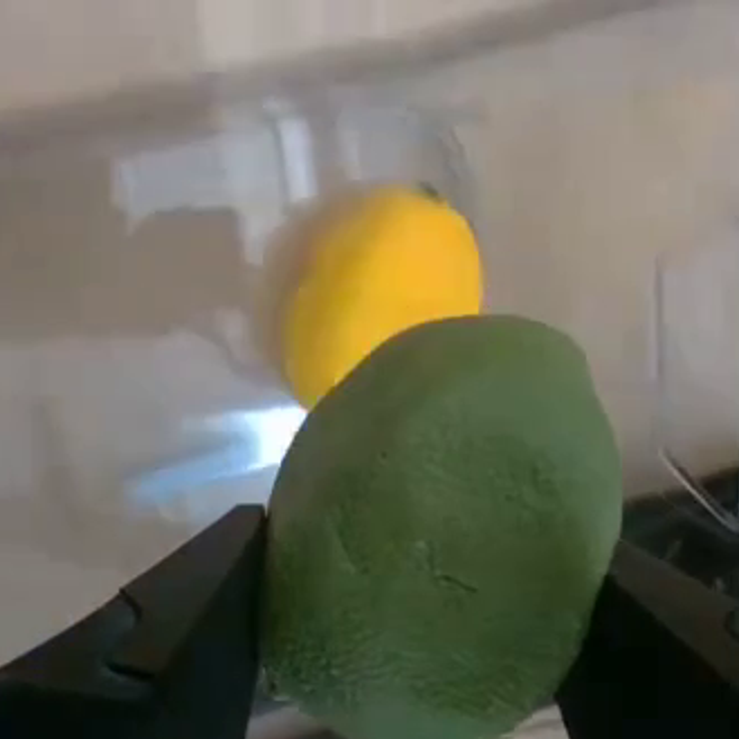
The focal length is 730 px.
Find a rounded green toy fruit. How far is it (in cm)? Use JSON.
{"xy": [448, 502], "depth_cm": 7.8}
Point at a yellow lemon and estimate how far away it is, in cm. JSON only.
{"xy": [391, 259], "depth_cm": 18.3}
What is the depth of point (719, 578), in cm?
26.8
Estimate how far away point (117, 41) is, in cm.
18.4
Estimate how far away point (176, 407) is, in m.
0.220
